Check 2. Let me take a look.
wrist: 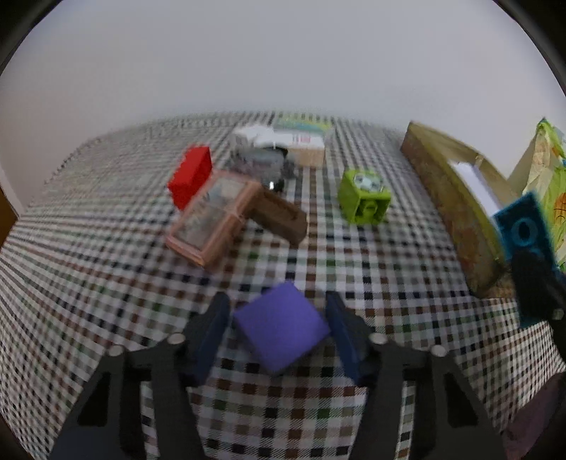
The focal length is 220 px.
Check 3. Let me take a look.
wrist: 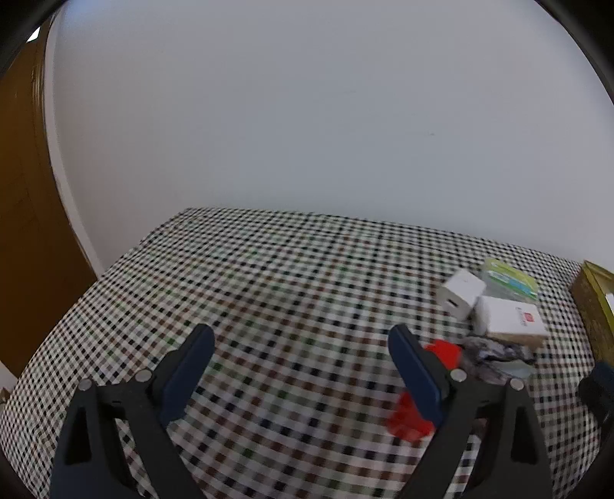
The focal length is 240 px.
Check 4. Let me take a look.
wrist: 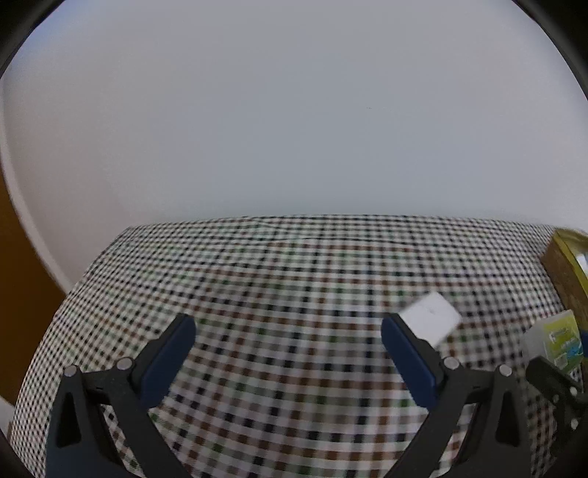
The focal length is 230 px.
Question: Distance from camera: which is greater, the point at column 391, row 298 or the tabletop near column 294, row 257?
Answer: The tabletop near column 294, row 257

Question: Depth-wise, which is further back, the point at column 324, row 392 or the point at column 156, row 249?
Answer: The point at column 156, row 249

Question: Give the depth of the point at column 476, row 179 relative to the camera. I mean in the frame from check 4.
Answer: 27.4 centimetres

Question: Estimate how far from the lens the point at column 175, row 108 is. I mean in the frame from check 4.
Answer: 29.8 centimetres

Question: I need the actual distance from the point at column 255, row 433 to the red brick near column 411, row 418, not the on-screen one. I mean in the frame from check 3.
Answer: 10.4 centimetres

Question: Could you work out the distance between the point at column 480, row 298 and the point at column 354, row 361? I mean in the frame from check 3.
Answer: 12.7 centimetres

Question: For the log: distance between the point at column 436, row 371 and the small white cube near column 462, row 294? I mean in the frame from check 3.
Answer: 14.2 centimetres

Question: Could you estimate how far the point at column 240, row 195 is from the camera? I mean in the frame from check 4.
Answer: 39.5 centimetres

